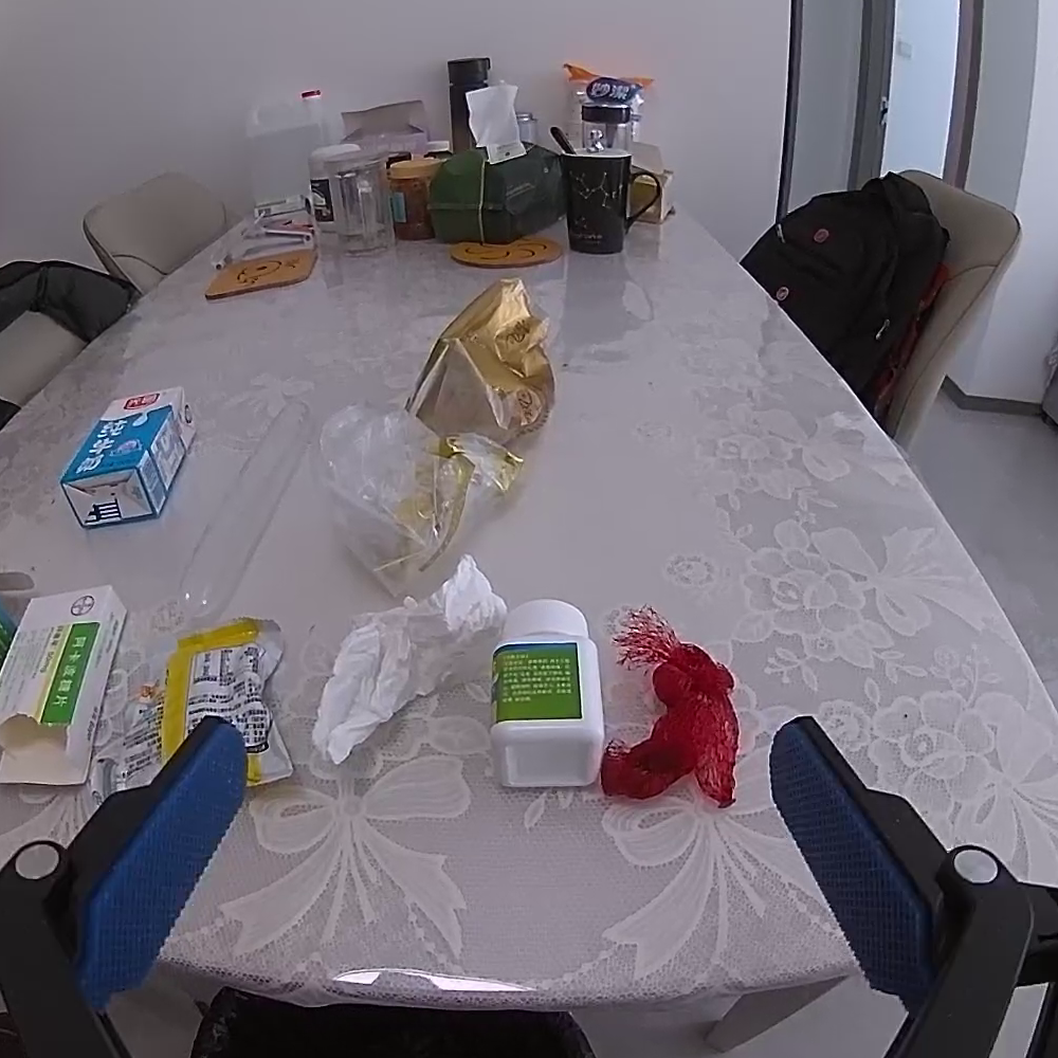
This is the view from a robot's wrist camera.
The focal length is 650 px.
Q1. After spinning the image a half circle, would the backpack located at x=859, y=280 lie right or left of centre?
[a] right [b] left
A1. b

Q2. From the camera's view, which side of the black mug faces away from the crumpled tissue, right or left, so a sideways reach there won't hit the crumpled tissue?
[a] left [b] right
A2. b

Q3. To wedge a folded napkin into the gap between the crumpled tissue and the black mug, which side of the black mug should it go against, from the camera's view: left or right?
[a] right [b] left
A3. b

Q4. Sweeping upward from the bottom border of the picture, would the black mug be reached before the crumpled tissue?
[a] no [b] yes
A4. a

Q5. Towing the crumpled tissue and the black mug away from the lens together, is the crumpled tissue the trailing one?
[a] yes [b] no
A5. a

